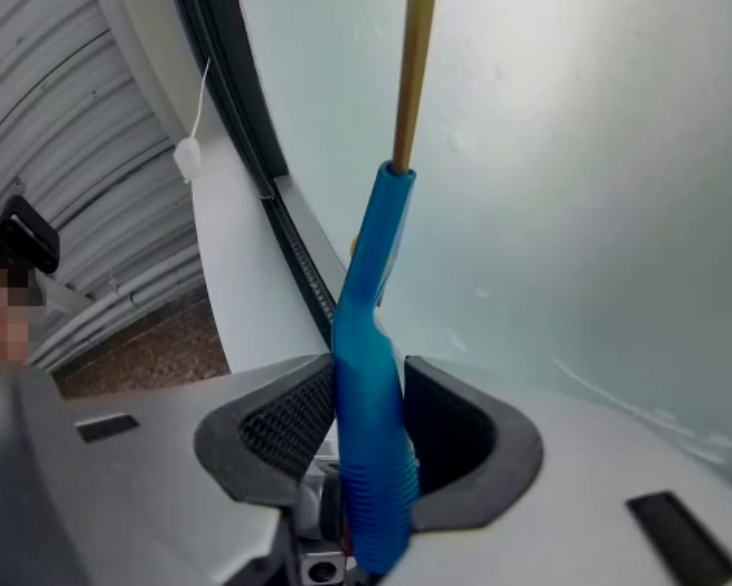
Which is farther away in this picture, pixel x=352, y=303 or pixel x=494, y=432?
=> pixel x=352, y=303
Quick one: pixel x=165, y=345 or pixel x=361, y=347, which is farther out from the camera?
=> pixel x=165, y=345
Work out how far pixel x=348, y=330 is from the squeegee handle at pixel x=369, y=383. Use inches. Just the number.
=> 1.0
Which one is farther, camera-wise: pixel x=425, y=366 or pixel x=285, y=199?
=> pixel x=285, y=199
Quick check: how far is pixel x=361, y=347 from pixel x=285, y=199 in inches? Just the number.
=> 22.4
